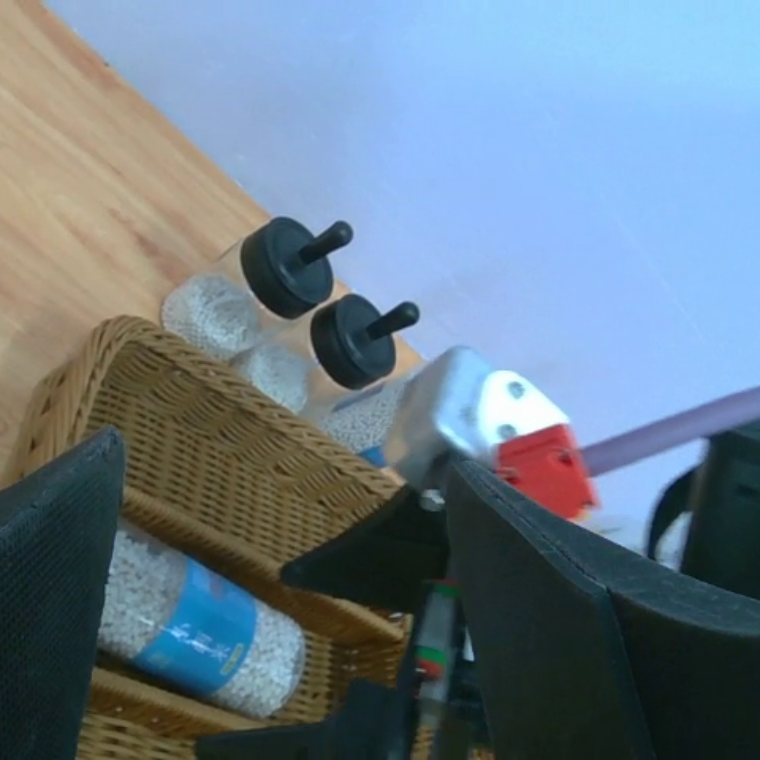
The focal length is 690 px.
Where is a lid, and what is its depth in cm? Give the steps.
Pixel: (284, 254)
Edges: (289, 319), (297, 223)
Span in the image = sqrt((297 - 289)^2 + (319 - 223)^2) = 96 px
Actual span ≈ 6.2 cm
Distance from the camera = focal length * actual span / span in the image = 690 * 6.2 / 96 = 44.6 cm
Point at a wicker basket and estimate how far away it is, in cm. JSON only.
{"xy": [246, 490], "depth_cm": 47.0}
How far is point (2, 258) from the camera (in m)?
0.408
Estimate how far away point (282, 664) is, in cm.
36.9
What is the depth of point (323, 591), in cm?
32.5
